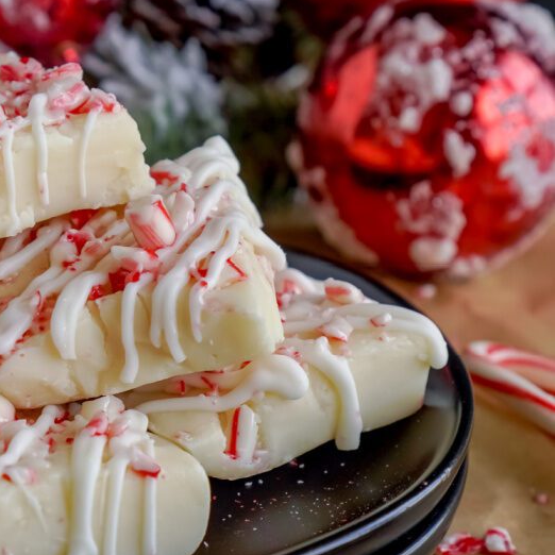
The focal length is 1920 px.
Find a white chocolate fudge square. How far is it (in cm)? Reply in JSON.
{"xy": [301, 381], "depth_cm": 27.6}
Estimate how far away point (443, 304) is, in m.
0.380
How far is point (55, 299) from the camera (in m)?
0.274
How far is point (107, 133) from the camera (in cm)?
28.0
